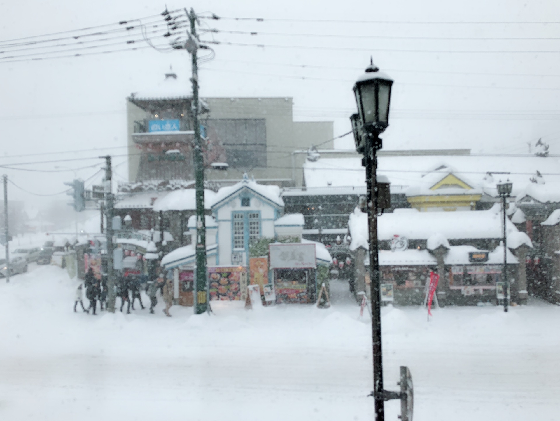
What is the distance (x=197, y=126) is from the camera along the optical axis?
601 inches

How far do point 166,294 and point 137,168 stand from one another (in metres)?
28.0

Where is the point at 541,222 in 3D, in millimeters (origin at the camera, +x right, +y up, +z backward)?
(13976, -615, -20531)

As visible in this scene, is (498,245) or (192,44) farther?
(498,245)

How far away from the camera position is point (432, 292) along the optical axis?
54.2 ft

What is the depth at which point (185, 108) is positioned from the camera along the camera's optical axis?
96.3 feet

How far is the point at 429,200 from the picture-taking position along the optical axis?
77.7 ft

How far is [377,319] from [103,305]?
16.7 metres

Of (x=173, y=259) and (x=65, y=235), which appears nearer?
(x=173, y=259)

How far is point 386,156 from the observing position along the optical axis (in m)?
36.0

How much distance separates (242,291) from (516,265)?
1346 cm

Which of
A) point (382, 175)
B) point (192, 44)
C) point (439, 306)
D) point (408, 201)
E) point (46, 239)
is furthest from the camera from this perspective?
point (46, 239)

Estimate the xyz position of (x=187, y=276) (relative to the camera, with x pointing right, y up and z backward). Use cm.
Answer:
(-467, -332, -1933)

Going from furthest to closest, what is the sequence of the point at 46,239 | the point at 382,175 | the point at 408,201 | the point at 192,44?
the point at 46,239 → the point at 408,201 → the point at 192,44 → the point at 382,175

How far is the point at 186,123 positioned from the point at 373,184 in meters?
26.6

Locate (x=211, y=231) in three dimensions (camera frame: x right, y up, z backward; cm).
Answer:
(-359, -110, -2030)

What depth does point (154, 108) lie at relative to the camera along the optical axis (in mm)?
29578

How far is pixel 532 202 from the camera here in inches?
831

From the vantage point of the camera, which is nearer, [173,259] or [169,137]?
[173,259]

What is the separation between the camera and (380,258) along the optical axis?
18578 millimetres

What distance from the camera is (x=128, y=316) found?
1585cm

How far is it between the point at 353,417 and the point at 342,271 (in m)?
20.2

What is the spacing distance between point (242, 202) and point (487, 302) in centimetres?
1311
